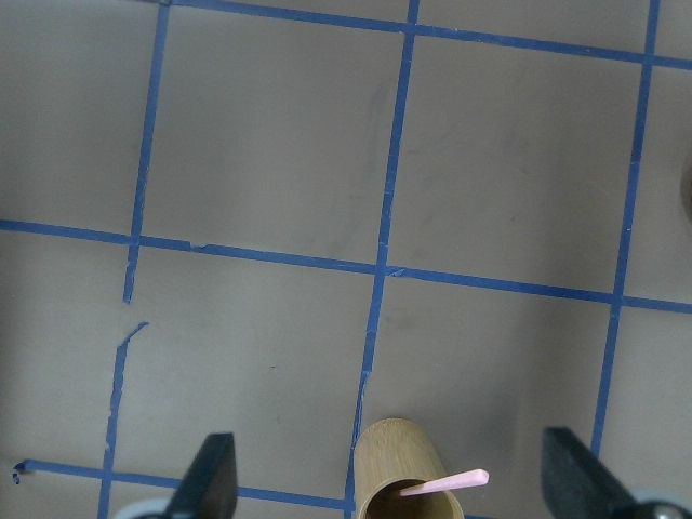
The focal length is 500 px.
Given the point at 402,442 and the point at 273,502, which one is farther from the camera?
the point at 273,502

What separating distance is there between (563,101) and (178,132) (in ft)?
1.25

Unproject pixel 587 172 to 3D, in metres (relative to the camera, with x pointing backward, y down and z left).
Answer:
(-0.496, -0.086, -0.236)

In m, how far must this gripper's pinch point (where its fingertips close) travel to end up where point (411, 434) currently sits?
0.33

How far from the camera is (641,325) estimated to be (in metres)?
0.50

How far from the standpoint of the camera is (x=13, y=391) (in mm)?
505

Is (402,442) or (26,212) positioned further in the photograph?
(26,212)

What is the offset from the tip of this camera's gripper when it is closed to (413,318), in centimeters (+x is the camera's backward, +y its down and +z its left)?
(-34.0, 0.1, -5.3)

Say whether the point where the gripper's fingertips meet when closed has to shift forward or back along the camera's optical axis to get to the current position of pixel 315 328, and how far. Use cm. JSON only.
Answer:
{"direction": "forward", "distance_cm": 34.1}

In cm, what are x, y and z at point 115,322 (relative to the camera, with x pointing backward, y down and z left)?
(-50.2, 6.3, 23.3)

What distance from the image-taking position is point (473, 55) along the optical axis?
492 mm

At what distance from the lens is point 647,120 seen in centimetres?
49.4

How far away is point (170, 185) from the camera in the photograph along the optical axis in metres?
0.50

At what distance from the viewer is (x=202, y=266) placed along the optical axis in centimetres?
50.0

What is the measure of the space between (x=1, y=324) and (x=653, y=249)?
656 mm

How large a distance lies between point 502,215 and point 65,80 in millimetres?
452

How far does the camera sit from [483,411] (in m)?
0.50

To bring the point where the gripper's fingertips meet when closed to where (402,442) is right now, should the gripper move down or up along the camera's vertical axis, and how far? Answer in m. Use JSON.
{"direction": "down", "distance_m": 0.103}

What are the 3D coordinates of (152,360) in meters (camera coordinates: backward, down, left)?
(-0.503, 0.101, 0.195)

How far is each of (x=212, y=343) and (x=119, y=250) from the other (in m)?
0.13

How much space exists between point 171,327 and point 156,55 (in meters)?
0.27

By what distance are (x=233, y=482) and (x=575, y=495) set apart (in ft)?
0.30

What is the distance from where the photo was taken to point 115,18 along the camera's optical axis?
0.49 meters

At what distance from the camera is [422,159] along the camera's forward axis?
0.50 metres

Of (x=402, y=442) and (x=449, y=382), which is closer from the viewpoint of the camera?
(x=402, y=442)
